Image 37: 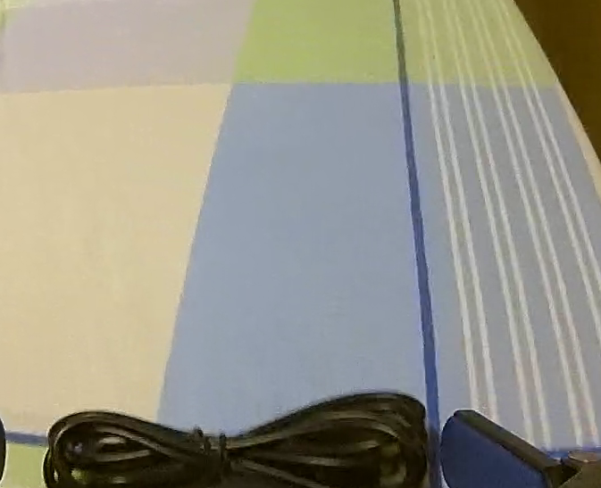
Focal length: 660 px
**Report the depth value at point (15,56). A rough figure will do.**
~12 inches

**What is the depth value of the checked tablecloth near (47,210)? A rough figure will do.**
~9 inches

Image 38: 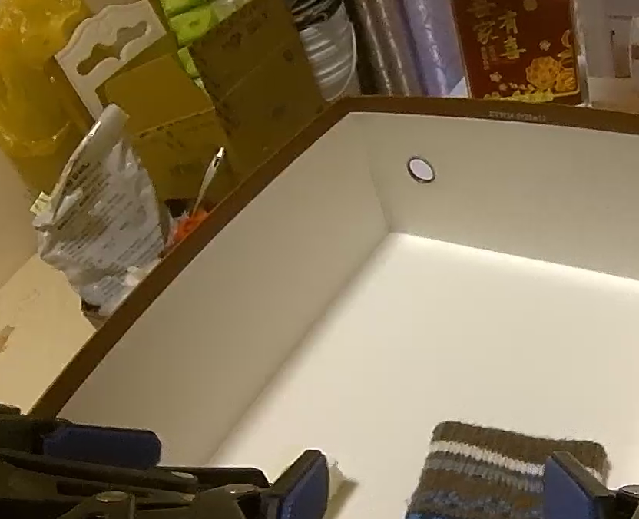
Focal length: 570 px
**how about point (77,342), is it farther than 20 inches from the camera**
Yes

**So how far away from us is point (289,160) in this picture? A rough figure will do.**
~13 inches

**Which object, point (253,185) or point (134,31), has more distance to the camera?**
Point (134,31)

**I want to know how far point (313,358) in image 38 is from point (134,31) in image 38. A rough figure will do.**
~48 inches

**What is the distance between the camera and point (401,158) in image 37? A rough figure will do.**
~10 inches

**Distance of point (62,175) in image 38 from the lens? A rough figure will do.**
~37 inches

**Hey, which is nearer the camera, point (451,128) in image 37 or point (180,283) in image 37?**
Point (180,283) in image 37

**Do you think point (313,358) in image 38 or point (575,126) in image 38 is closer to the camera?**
Point (575,126) in image 38

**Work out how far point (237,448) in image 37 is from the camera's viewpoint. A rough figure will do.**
~6 inches

